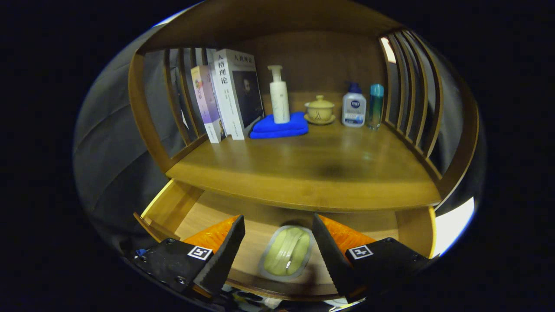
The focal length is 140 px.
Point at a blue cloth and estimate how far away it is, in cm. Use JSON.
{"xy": [266, 129], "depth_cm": 32.1}
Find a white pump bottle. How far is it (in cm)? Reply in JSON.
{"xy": [278, 87], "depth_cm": 30.4}
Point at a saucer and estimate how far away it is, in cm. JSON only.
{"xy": [311, 120], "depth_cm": 35.4}
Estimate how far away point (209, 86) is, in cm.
26.0
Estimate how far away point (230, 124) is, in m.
0.314
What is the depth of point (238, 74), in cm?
26.2
